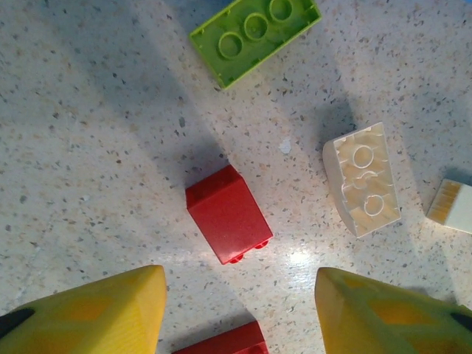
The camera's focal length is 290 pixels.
If the long white lego at pixel (363, 179) were picked up and set down at the lime green lego at pixel (254, 33), it would have traveled across the image to the left.
In camera directions, the long white lego at pixel (363, 179) must be moved to the small red lego at pixel (229, 214) by 0.078 metres to the left, 0.017 metres down and 0.022 metres back.
The answer for where the lime green lego at pixel (254, 33) is vertically in the image relative to the small red lego at pixel (229, 214) is up.
